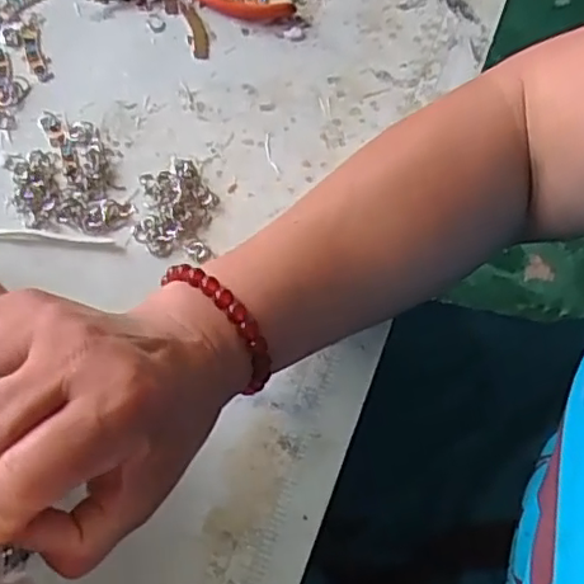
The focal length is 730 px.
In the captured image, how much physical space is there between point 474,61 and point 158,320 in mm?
280

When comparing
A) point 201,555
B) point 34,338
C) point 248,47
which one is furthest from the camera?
point 248,47

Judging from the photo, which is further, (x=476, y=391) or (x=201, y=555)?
(x=476, y=391)

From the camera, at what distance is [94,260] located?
39.3 cm

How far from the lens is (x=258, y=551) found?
32.9 cm

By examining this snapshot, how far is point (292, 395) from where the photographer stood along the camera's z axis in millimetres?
363

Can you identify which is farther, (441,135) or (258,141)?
(258,141)

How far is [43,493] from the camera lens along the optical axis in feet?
0.689

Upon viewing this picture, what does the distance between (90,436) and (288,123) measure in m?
0.267

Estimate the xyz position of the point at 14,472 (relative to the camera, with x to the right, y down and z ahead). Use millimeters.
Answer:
(-82, 54, 209)

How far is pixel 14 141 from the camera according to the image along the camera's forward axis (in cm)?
42.0

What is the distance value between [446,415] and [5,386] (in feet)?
1.096

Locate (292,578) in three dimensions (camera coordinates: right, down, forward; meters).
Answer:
(0.000, 0.133, 0.325)

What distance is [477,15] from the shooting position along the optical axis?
47.7 centimetres

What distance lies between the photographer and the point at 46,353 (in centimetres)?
22.6

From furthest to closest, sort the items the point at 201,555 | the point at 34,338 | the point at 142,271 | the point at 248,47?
1. the point at 248,47
2. the point at 142,271
3. the point at 201,555
4. the point at 34,338

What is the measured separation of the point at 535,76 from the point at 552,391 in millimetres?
209

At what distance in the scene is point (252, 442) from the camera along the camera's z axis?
351mm

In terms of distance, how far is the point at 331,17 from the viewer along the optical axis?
0.473 metres

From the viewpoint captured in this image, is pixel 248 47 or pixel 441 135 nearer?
pixel 441 135

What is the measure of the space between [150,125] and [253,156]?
0.063m

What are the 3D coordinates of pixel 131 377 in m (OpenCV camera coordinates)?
(-0.050, 0.027, 0.223)

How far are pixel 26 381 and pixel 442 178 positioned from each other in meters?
0.198
